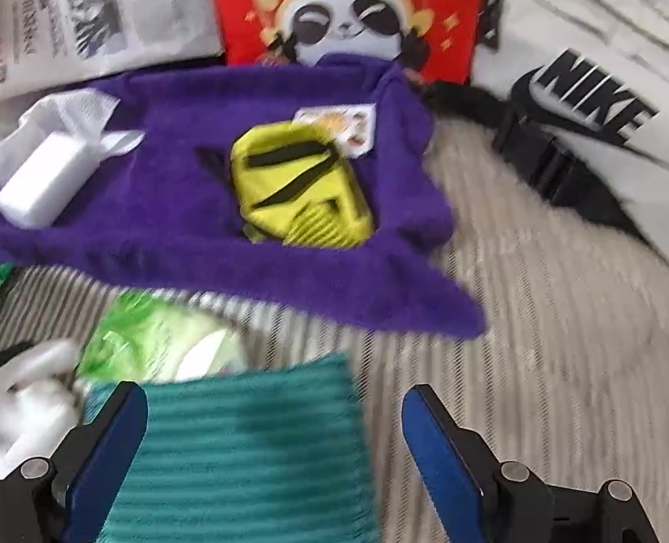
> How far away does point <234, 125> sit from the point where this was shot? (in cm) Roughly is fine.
Around 31 centimetres.
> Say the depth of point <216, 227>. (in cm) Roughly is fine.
Around 24 centimetres.
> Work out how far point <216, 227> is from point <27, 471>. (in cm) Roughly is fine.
Around 20 centimetres.
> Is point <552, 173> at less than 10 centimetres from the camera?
No.
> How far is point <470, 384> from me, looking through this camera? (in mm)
Around 188 millimetres.
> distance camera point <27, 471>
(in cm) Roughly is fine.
Around 6 centimetres.
